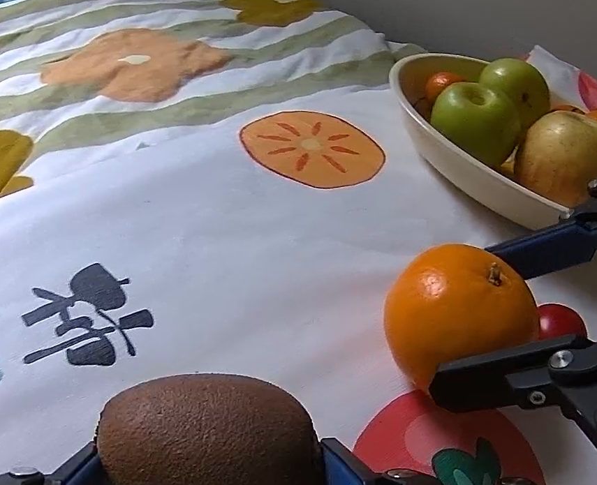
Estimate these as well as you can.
Between the white printed cloth @ (194,239) and the point at (576,31), which is nearer the lens? Reply in plain English. Between the white printed cloth @ (194,239) and the point at (576,31), the nearer to the camera turns out to be the white printed cloth @ (194,239).
Estimate the depth separation of the point at (439,167) relative to the point at (204,381). Give it in inches. Reply in plain English. How much farther the point at (439,167) is than the point at (204,381) from the camera: 6.1 in.
Please report the distance between the lens and the brown kiwi @ (207,455). Give it in inches. Reply in plain English. Measured from the camera, the brown kiwi @ (207,455) is 4.6 in away.
How far from the camera would you say the point at (336,33) is in inches? Reply in plain English. Measured from the camera, the point at (336,33) is 35.3 in away.
Depth ordering question: the point at (334,225) in front of the point at (556,28) relative to the camera? Answer yes or no. yes
Now find how far the white printed cloth @ (194,239) is from the point at (204,381). Give it in inches. Reply in plain English. Taking depth into account, the point at (204,381) and the white printed cloth @ (194,239) are 4.1 in apart.
How far away does the point at (273,137) sit from the point where this was shot in inches? Reply in plain English. The point at (273,137) sits 11.9 in from the camera.
